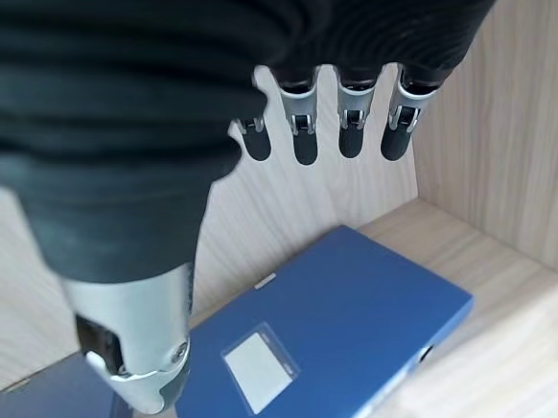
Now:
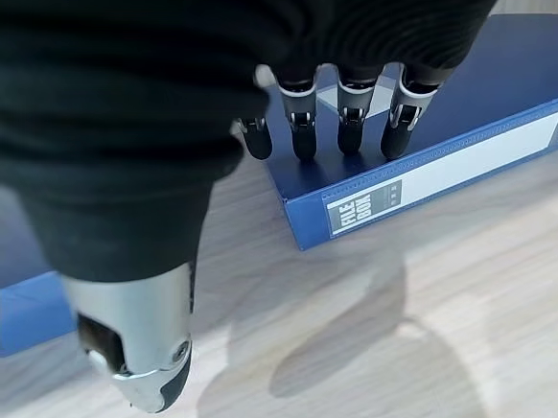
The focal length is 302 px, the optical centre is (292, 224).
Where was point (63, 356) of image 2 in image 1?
out of view
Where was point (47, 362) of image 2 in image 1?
out of view
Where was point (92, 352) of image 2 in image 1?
on the gripper
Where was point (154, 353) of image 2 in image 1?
on the gripper
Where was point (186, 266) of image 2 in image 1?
on the gripper
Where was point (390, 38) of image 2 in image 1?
on the gripper
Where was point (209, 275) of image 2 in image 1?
out of view
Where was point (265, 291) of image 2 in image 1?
out of view
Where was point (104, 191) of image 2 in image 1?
on the gripper
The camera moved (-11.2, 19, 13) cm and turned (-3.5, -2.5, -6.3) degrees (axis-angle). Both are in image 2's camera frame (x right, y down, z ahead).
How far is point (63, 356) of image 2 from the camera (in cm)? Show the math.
Match in image 1: out of view, so can't triangulate
Depth: about 16.4 cm
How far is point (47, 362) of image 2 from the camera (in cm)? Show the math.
Match in image 1: out of view, so can't triangulate
Depth: about 16.2 cm
